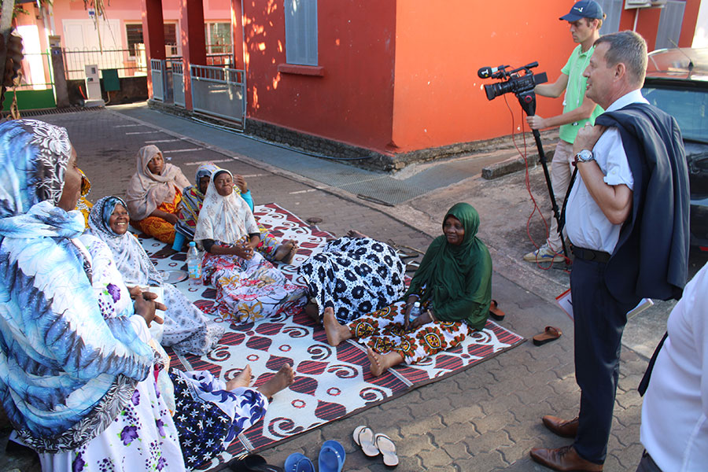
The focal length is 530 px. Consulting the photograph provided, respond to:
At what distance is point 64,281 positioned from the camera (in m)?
1.63

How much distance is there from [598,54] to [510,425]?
2.02m

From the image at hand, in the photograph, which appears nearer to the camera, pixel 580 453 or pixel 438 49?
pixel 580 453

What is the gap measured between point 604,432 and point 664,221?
1035 mm

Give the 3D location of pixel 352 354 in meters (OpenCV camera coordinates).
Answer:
(-0.01, 0.83, 3.67)

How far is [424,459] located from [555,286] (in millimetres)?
2513

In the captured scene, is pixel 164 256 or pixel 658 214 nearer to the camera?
pixel 658 214

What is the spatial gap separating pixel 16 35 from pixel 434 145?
6.41 m

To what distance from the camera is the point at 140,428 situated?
2023 mm

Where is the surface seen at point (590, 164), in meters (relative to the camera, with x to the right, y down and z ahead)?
(1.06, -0.32, 2.35)

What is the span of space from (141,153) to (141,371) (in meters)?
4.32

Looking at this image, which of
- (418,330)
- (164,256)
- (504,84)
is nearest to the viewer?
(418,330)

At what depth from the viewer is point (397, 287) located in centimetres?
416

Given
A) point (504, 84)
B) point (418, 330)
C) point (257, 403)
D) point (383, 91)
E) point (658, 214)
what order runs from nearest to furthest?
point (658, 214)
point (257, 403)
point (418, 330)
point (504, 84)
point (383, 91)

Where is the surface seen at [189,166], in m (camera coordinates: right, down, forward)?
(-2.74, -1.16, 8.77)

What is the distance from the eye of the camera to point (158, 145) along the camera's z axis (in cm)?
1061

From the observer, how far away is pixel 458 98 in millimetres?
8453

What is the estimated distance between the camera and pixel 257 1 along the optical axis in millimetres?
10445

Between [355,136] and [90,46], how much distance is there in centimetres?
1531

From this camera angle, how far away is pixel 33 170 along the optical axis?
1.64 meters

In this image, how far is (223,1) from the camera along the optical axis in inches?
802

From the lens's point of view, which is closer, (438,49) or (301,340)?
(301,340)

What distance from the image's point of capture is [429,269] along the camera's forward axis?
3.94 m
